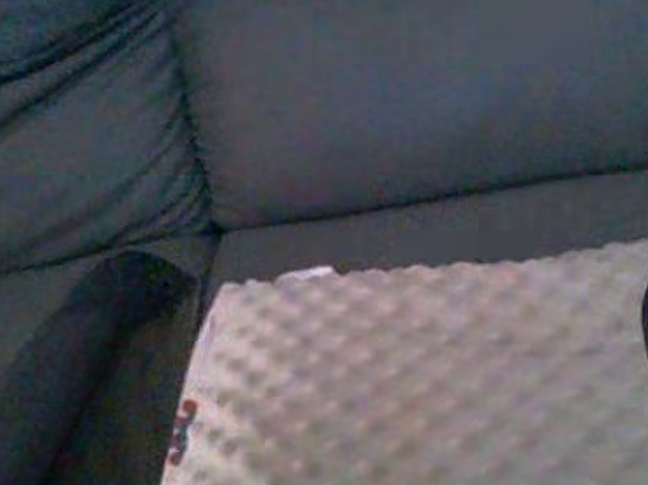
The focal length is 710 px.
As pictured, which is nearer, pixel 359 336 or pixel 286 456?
pixel 286 456

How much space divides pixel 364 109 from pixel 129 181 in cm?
22.2

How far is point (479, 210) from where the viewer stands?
2.010 feet

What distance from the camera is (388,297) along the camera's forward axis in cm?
41.2

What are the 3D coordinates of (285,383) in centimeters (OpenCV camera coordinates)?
(-1.9, 7.3, 36.7)

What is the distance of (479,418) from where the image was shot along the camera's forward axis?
1.059ft

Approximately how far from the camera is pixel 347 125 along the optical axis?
637 mm

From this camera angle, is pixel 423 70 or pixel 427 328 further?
pixel 423 70

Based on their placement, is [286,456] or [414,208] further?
[414,208]

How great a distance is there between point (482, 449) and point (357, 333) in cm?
10.6

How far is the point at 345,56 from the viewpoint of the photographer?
0.63 metres

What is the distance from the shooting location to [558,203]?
1.975 ft

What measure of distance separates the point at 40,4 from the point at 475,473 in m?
0.53

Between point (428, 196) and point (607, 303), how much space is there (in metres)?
0.28

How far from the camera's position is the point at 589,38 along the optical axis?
0.62 meters

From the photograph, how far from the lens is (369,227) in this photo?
62.5 centimetres

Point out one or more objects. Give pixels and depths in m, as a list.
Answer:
- pillow (491, 430): 0.315 m

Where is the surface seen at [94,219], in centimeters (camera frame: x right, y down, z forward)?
(-20.4, -2.0, 65.3)
